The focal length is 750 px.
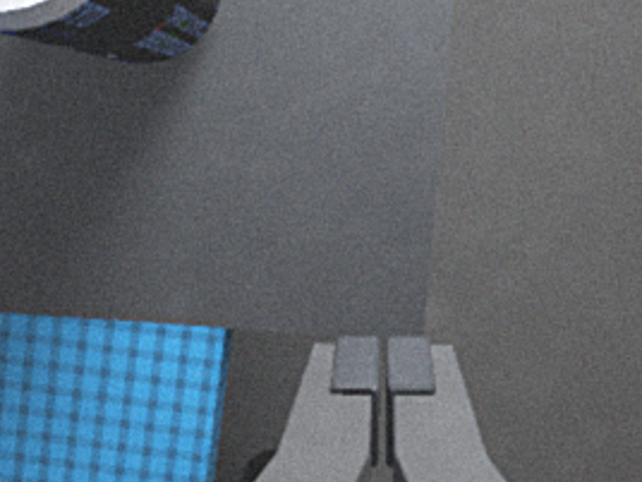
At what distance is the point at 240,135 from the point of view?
31.2 centimetres

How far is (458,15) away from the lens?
97.7 cm

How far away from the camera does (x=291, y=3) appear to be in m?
0.303

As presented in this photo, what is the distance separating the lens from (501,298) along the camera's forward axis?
1.033 meters
